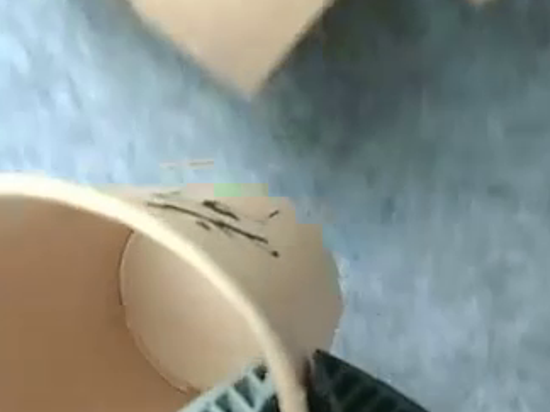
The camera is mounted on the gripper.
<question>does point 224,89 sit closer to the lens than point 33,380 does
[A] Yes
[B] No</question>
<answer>[B] No</answer>
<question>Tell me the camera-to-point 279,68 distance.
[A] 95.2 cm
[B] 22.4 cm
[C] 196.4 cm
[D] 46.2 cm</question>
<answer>[B] 22.4 cm</answer>
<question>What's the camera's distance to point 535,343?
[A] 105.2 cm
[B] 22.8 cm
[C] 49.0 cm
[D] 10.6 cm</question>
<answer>[B] 22.8 cm</answer>
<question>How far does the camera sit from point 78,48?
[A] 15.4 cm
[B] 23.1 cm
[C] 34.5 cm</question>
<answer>[B] 23.1 cm</answer>
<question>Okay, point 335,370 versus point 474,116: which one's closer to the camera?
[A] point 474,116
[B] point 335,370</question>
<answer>[B] point 335,370</answer>
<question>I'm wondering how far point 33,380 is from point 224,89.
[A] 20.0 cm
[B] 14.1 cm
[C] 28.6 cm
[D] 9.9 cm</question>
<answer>[D] 9.9 cm</answer>
